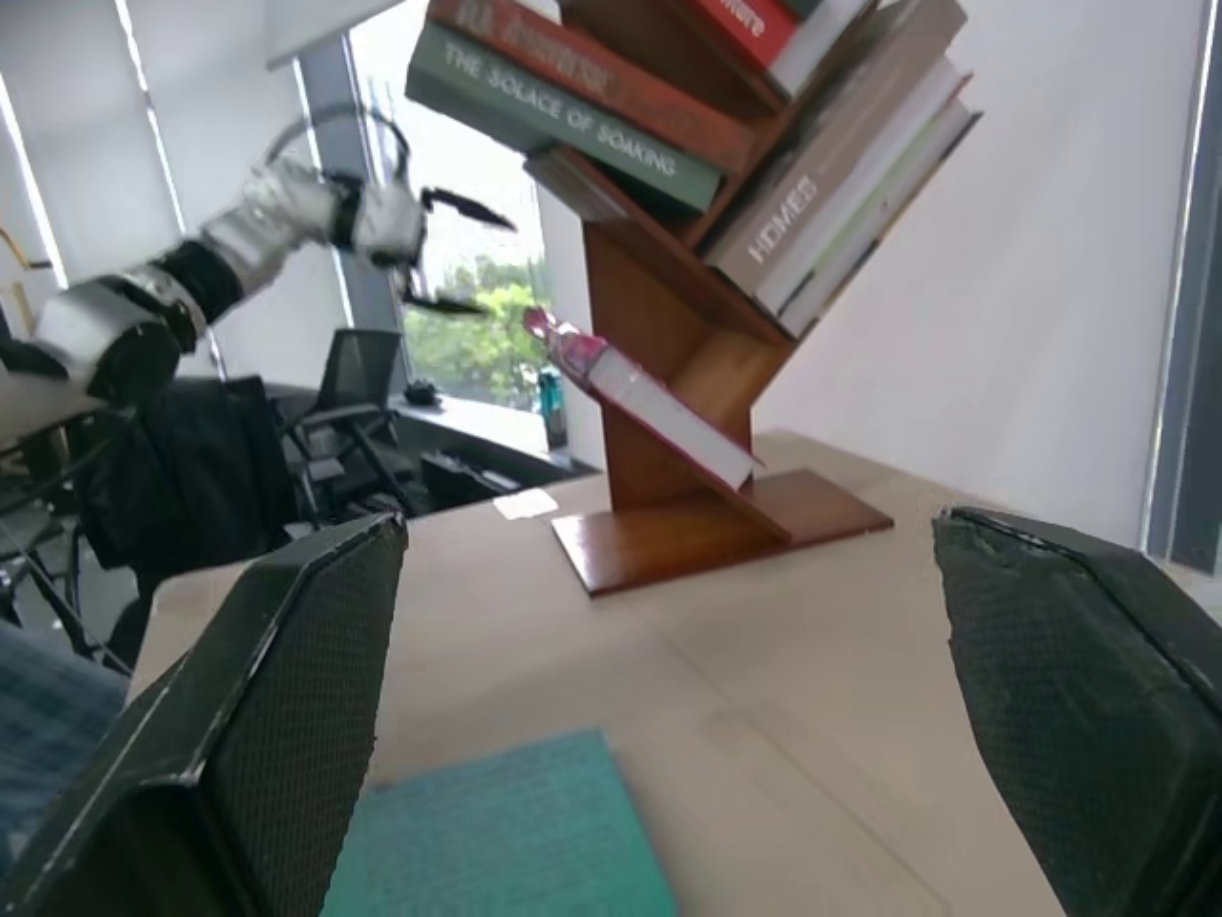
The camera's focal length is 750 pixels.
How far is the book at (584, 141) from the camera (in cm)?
50.9
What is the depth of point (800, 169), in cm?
54.6
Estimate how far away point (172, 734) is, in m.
0.058
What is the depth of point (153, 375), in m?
0.487
